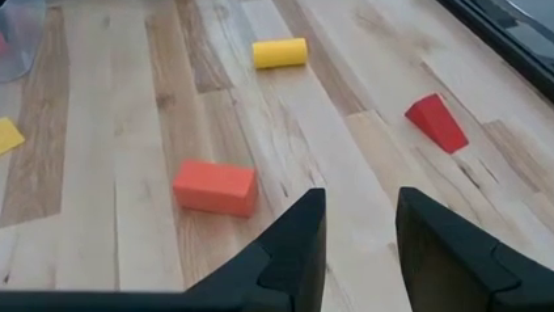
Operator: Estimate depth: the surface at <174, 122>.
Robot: 17.3 inches
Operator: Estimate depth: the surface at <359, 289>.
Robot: 12.1 inches
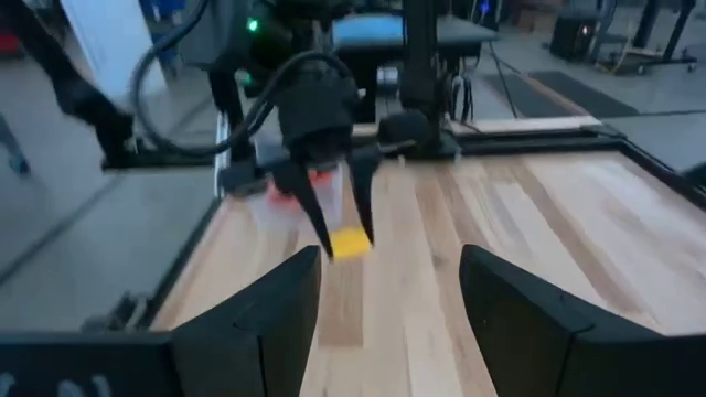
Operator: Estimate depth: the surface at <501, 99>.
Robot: 135.1 inches
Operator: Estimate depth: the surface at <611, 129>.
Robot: 28.5 inches
